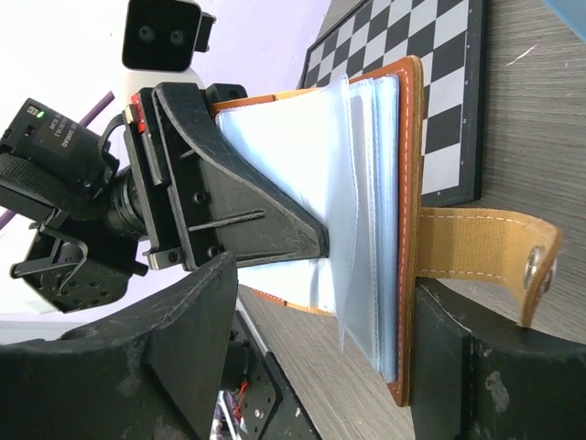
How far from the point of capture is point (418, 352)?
0.10m

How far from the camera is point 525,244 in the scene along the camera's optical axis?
99 millimetres

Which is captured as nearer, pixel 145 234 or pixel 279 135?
pixel 279 135

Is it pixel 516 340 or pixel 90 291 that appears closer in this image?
pixel 516 340

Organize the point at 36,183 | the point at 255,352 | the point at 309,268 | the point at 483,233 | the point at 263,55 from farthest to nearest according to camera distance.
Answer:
the point at 263,55
the point at 255,352
the point at 36,183
the point at 309,268
the point at 483,233

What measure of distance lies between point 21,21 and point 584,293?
0.72 m

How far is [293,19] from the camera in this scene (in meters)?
0.70

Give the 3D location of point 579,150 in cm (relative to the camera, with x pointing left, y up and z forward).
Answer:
(-18.1, 4.4, 23.7)

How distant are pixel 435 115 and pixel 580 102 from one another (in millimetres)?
109

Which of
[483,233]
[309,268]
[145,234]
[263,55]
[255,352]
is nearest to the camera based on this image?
[483,233]

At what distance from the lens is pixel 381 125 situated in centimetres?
11.2

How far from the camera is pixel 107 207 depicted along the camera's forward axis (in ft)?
0.93

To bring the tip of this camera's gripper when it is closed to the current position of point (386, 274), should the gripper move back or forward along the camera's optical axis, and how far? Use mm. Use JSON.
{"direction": "back", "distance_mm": 32}

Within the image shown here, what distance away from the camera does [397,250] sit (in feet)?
0.38

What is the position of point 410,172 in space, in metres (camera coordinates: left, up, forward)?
(-0.032, 0.013, 0.106)

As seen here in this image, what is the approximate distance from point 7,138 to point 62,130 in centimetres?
2.8

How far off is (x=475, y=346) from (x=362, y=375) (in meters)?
0.30

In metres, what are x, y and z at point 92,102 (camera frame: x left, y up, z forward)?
(0.310, 0.182, 0.632)

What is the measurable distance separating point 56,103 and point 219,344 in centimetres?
63.1

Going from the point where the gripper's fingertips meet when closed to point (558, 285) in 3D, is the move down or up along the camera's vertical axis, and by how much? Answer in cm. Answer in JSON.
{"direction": "down", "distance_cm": 2.2}

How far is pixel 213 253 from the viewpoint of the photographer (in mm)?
215

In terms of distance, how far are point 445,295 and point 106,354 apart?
7.9cm

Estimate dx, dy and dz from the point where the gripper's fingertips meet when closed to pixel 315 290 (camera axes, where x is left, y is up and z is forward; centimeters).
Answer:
(-0.3, -1.5, 3.2)

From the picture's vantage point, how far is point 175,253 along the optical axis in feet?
0.71

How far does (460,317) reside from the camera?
3.37 inches

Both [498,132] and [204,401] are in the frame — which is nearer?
[204,401]

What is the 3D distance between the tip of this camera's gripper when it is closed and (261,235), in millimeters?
51
